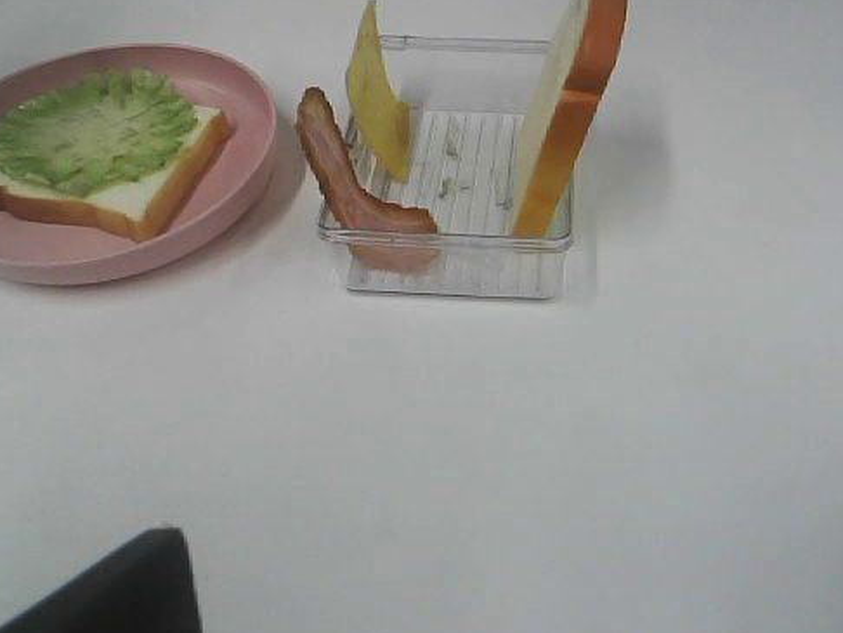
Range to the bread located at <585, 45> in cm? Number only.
41.6
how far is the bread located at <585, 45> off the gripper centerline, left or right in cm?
right by 4.2
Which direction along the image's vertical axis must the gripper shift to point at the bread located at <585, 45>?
up
